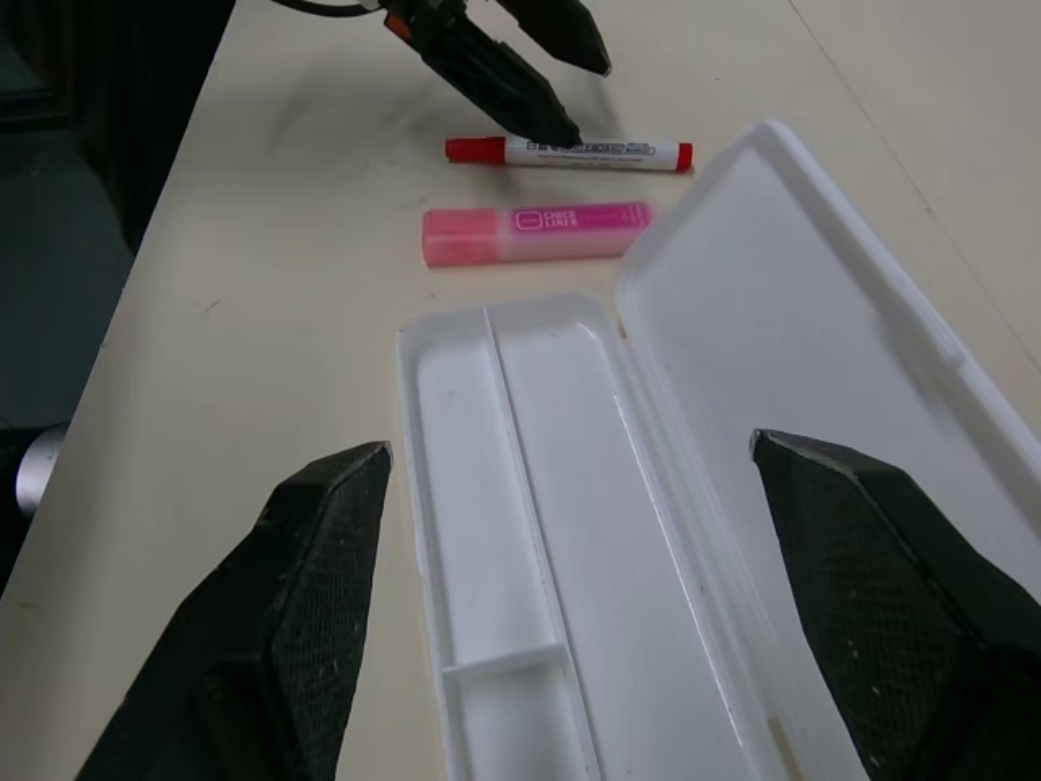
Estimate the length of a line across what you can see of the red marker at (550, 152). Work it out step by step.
Real size ≈ 12.8 cm
Opposite edges: (446, 150), (693, 157)
Size in pixels = √((693 − 446)² + (157 − 150)²) = 247 px
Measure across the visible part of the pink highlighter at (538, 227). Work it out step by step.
Real size ≈ 2.5 cm
Opposite edges: (538, 207), (540, 259)
Size in pixels = √((540 − 538)² + (259 − 207)²) = 52 px
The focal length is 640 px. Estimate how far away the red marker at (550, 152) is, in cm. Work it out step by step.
Depth = focal length × real size / size in pixels = 640 × 12.8 / 247 = 33.2 cm
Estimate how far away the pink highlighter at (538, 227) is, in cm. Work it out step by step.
Depth = focal length × real size / size in pixels = 640 × 2.5 / 52 = 30.8 cm
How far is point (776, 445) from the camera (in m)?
0.099
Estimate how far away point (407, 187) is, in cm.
32.6
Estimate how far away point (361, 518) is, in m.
0.090
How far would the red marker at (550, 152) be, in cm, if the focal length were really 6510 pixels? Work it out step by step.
Depth = focal length × real size / size in pixels = 6510 × 12.8 / 247 = 337.4 cm
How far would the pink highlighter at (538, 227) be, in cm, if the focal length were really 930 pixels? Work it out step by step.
Depth = focal length × real size / size in pixels = 930 × 2.5 / 52 = 44.7 cm
